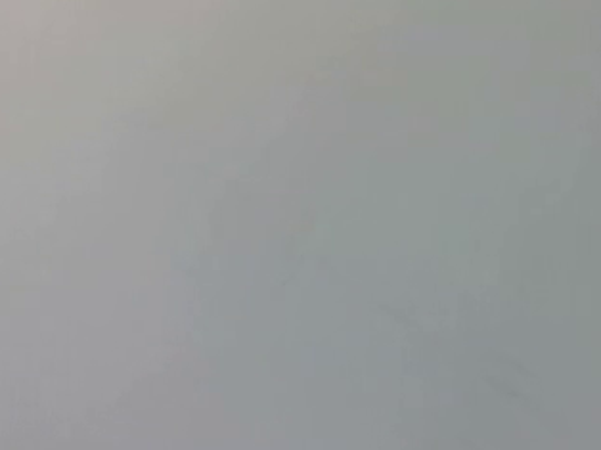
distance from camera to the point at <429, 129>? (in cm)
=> Depth: 69.3 cm.
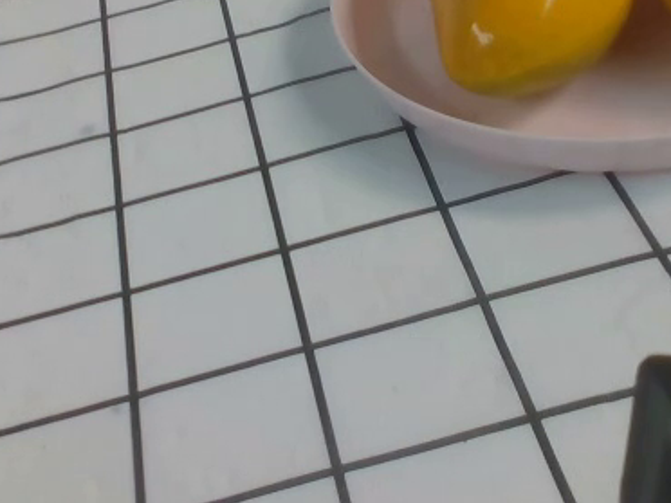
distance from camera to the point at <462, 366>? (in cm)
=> Depth: 28.0 cm.
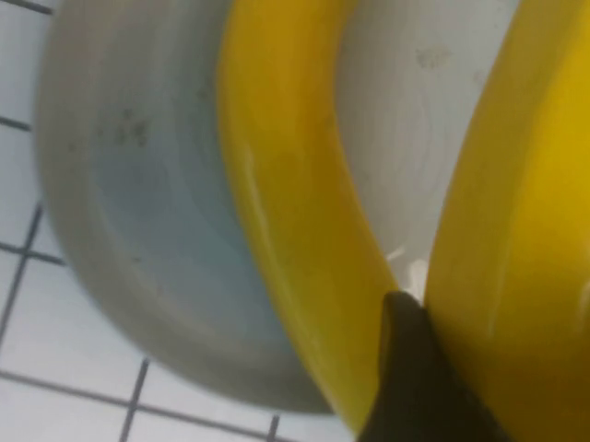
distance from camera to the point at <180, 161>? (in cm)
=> Depth: 18.9 cm.
